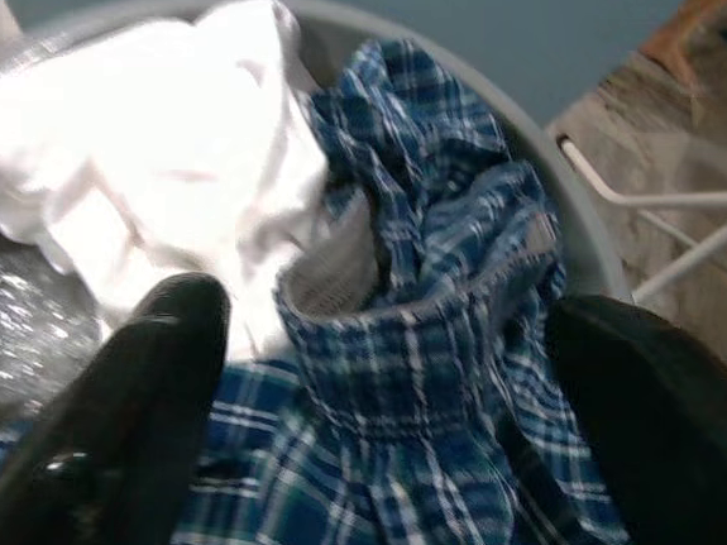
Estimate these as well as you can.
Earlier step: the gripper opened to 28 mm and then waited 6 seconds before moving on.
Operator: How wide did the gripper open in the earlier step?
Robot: The gripper opened to 28 mm.
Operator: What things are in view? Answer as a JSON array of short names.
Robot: ["blue plaid fabric", "white cloth", "round grey container", "white rods", "black gripper fingers"]
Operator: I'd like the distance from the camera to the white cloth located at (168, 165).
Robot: Roughly 20.2 cm from the viewpoint.
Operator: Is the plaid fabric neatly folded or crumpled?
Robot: Crumpled
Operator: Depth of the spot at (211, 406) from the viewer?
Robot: Maybe 9.1 cm.
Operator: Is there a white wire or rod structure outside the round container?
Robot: Yes, white rods are visible on the right, outside the container.
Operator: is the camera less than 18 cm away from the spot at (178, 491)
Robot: Yes.
